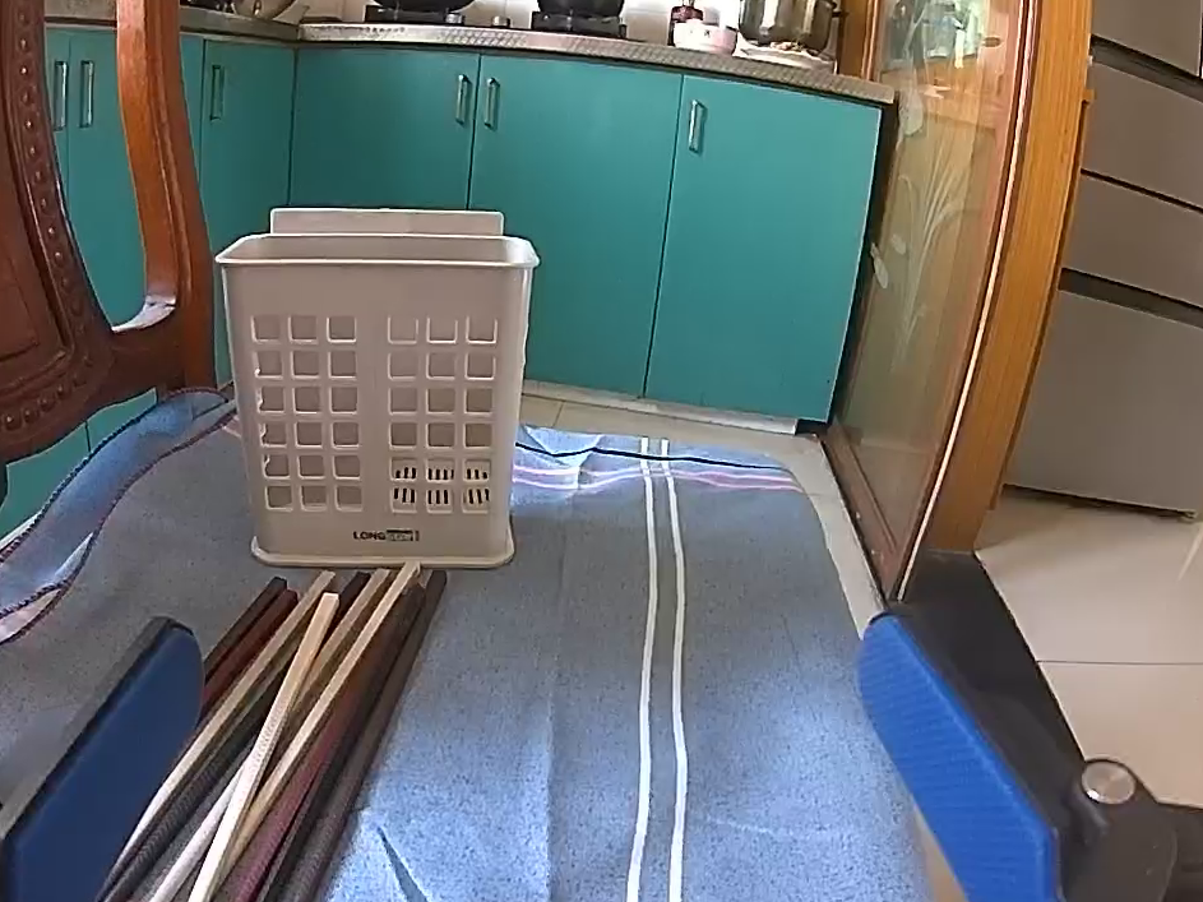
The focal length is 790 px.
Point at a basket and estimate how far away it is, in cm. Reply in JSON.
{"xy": [379, 348], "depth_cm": 33.1}
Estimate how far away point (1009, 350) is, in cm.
107.2
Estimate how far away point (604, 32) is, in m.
1.584
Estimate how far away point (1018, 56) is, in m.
0.797
